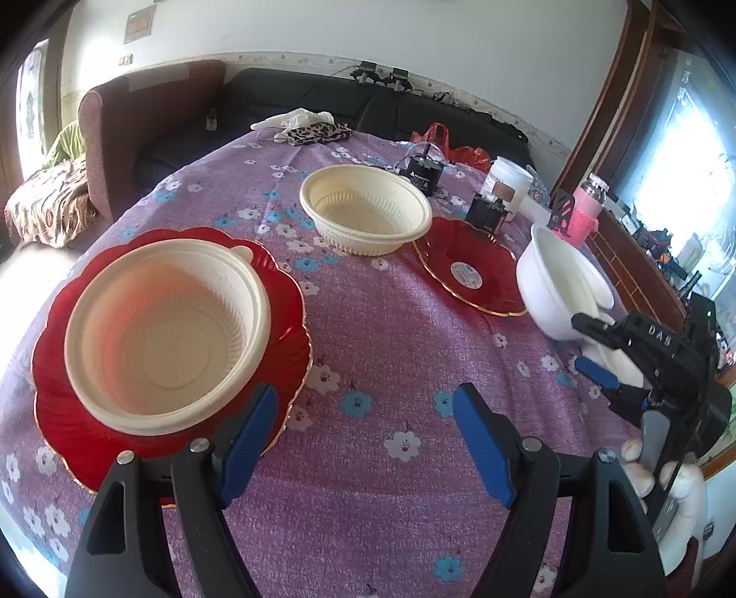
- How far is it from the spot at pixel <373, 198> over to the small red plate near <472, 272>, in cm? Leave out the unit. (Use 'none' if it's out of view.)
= 15.7
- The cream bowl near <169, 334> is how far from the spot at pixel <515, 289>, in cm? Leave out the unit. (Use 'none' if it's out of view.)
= 36.8
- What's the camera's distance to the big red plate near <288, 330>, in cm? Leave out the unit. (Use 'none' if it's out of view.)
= 16.2
